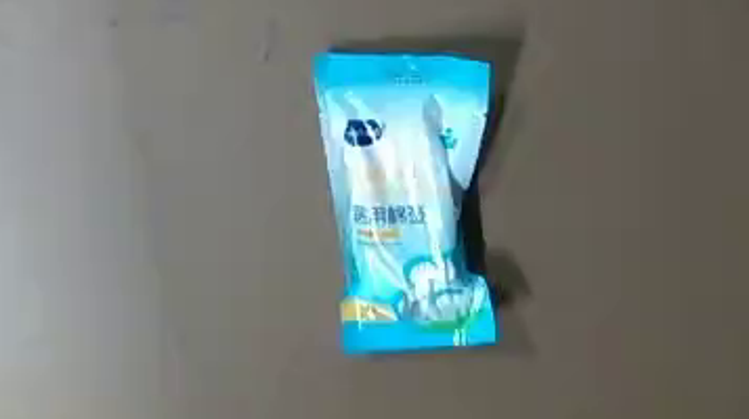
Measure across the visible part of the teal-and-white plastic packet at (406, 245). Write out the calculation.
True size ≈ 16.8 cm
Opposite edges: (402, 55), (409, 349)
Apparent size = √((409 - 402)² + (349 - 55)²) = 294 px
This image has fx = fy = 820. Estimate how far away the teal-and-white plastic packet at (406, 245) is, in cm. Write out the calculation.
Depth = focal length × true size / apparent size = 820 × 16.8 / 294 = 46.9 cm
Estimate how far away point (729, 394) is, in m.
0.49
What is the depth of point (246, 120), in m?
0.45
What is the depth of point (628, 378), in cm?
48.5
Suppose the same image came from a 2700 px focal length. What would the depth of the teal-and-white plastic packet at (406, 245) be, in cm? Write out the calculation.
Depth = focal length × true size / apparent size = 2700 × 16.8 / 294 = 154.3 cm
